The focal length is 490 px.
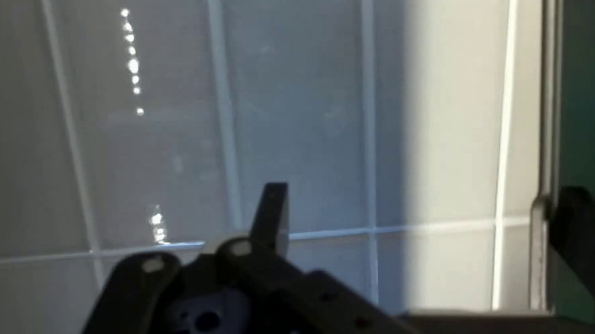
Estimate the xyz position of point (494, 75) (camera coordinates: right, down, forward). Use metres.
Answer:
(0.148, -0.068, 0.358)

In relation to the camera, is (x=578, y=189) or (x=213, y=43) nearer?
(x=578, y=189)

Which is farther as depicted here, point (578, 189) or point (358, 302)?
point (578, 189)

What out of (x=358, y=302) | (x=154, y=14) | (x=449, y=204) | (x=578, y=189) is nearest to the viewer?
(x=358, y=302)

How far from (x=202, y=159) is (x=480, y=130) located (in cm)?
21.1

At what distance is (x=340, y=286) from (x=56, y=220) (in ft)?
1.06

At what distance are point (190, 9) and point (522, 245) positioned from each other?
12.50 inches

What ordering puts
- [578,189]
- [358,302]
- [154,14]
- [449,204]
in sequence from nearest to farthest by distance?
[358,302] → [578,189] → [154,14] → [449,204]

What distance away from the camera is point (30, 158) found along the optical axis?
1.136 feet

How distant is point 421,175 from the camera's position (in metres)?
0.38

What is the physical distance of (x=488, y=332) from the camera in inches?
3.55

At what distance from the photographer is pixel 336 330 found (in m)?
0.08

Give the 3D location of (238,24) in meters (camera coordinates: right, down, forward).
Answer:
(-0.040, -0.097, 0.334)

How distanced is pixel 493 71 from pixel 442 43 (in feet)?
0.15

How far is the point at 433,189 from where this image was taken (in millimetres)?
382

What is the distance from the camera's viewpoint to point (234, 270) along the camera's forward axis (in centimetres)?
11.0

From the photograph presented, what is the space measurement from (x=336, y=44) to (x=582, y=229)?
0.780 ft

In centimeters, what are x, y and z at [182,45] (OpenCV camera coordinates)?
(-7.7, -8.2, 33.5)

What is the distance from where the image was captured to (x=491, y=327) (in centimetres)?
9.1

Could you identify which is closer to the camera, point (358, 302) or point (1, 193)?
point (358, 302)

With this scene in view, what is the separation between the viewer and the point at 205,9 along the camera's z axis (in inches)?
12.96

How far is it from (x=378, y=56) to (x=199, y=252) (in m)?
0.20

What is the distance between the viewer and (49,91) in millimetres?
334
